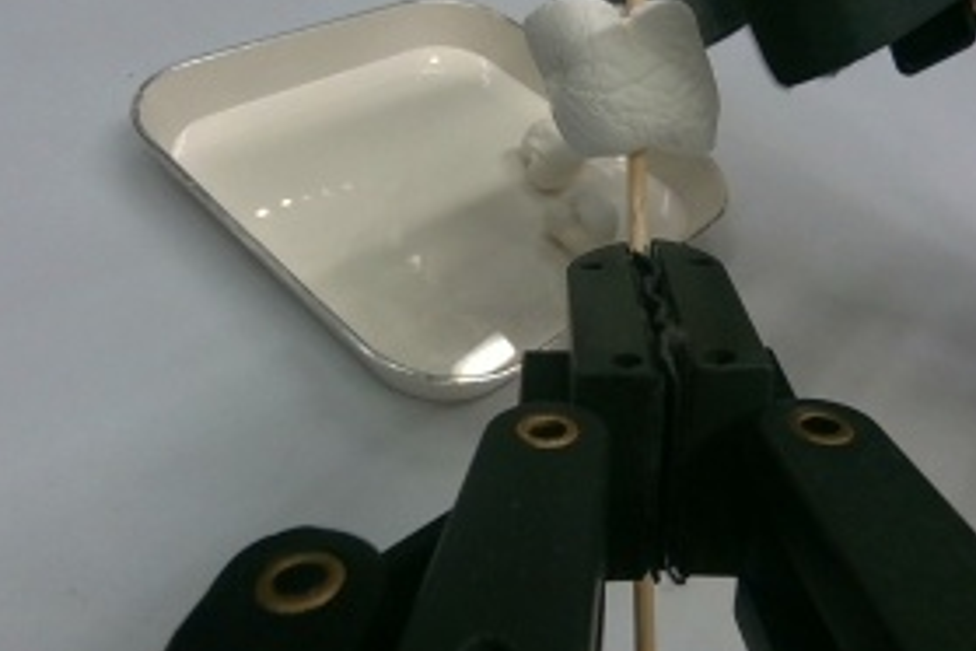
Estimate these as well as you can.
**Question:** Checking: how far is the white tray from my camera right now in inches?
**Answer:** 10.2 inches

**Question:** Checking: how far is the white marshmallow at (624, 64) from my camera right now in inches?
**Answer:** 5.4 inches

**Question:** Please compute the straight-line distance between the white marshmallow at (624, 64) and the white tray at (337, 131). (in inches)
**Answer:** 6.0 inches

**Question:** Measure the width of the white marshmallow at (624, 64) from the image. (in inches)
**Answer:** 1.2 inches

